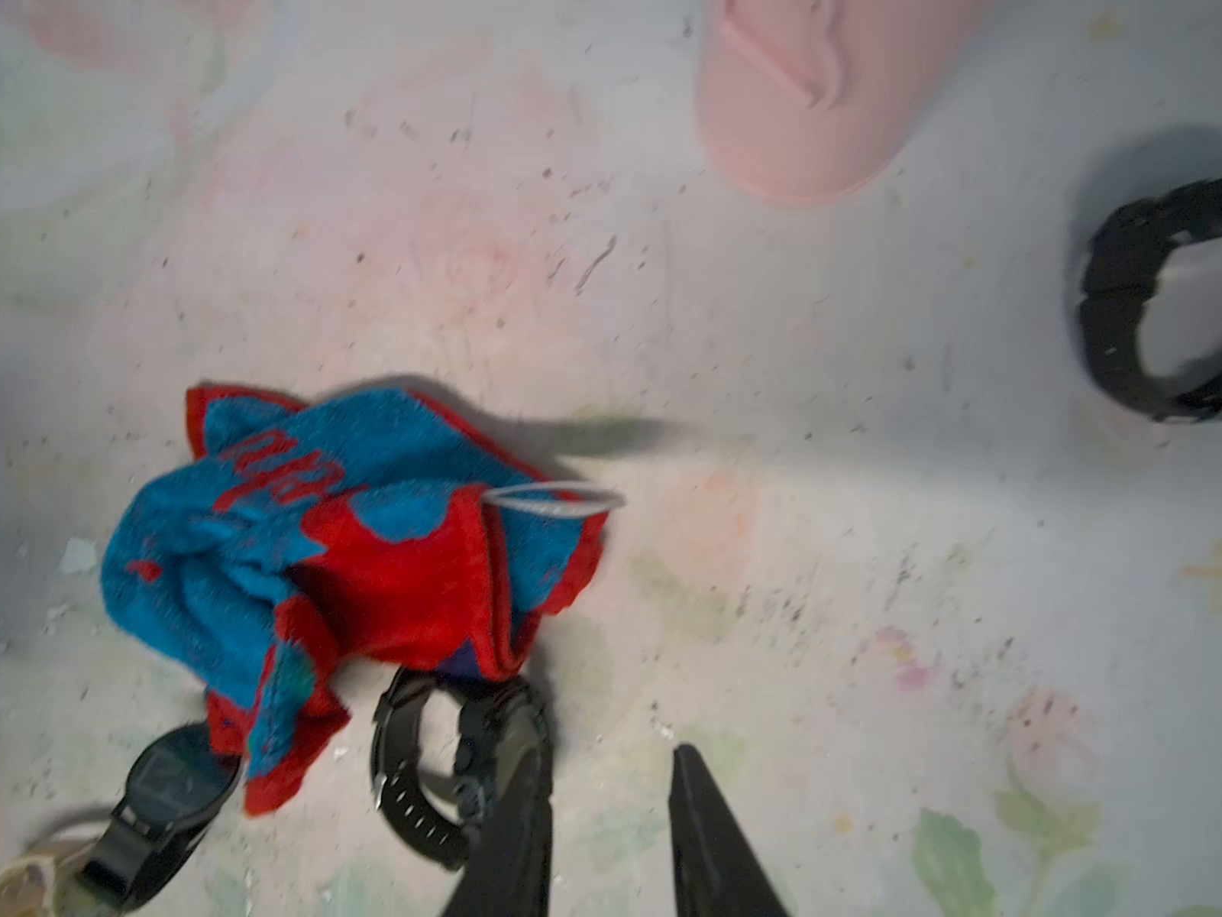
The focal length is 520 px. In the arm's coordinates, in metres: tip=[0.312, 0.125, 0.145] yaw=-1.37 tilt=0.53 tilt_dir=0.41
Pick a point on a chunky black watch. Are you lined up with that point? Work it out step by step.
Chunky black watch: at (1204, 218)
Spot straight below the gripper: (637, 617)
Offset right in the image ≈ 0.198 m
Offset up in the image ≈ 0.141 m
Image right, in the arm's axes = (cos(yaw), sin(yaw)) = (cos(-1.37), sin(-1.37)) = (0.199, -0.980)
Image up, in the arm's axes = (-sin(yaw), cos(yaw)) = (0.980, 0.199)
Move = offset right × image right + offset up × image up = 0.198 × (0.199, -0.980) + 0.141 × (0.980, 0.199) = (0.178, -0.166) m
Goal = tip + move = (0.312, 0.125) + (0.178, -0.166) = (0.490, -0.041) m
Length of the move = √(0.178² + (-0.166)²) = 0.243 m
Lined up (within 0.02 m)? 0.243 ≥ 0.02, so no
